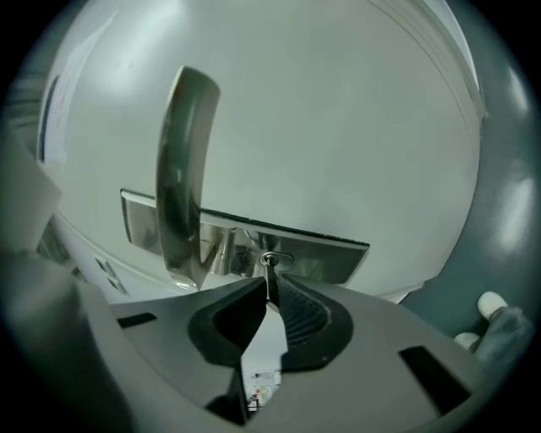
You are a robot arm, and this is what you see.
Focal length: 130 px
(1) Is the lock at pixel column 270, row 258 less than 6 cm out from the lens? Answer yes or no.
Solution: No.
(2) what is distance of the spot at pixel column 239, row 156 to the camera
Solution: 11.4 cm.
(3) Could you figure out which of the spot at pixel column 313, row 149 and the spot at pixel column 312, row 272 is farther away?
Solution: The spot at pixel column 312, row 272.
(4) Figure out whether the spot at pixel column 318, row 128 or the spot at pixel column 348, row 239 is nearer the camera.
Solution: The spot at pixel column 318, row 128.
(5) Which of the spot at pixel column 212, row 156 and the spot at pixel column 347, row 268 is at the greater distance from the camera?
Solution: The spot at pixel column 347, row 268.
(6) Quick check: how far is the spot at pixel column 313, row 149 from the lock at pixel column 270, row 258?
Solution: 12.8 cm.
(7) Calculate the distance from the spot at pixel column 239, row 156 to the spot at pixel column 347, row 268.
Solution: 21.0 cm.
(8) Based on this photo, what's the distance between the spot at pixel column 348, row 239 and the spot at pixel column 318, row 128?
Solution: 14.1 cm.
